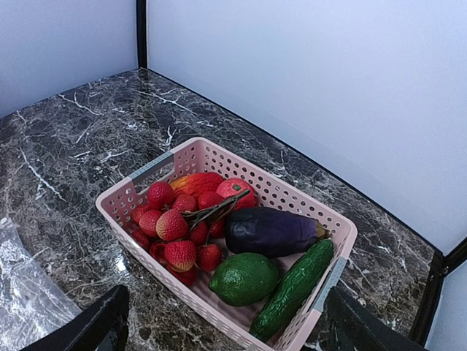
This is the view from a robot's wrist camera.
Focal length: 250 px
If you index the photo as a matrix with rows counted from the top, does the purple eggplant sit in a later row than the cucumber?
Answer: no
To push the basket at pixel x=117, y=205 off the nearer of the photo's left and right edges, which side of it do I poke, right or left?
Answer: right
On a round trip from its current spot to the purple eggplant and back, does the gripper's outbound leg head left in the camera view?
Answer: no
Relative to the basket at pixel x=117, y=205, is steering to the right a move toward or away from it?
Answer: away from
